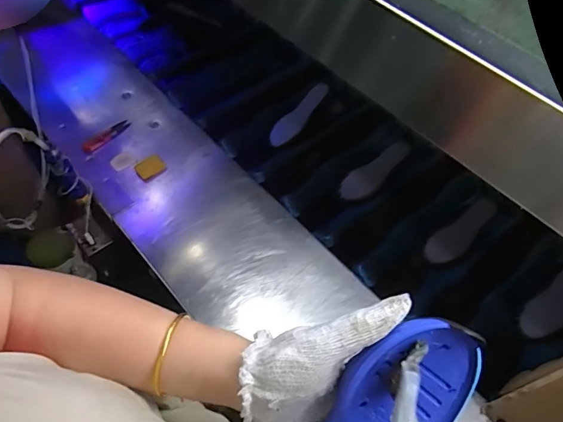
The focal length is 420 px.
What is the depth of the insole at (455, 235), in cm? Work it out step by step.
Endpoints: (426, 260), (497, 206)
Real span ≈ 16.2 cm
Span in pixels = √((497 − 426)² + (260 − 206)²) = 89 px
Distance = focal length × real span ÷ span in pixels = 420 × 16.2 ÷ 89 = 76.4 cm
